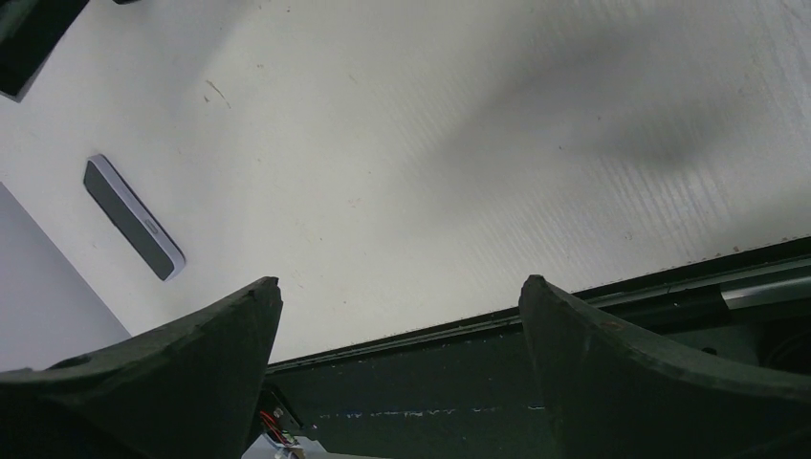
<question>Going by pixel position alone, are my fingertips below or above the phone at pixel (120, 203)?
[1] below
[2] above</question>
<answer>[1]</answer>
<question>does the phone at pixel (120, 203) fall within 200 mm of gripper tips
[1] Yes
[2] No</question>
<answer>[2]</answer>
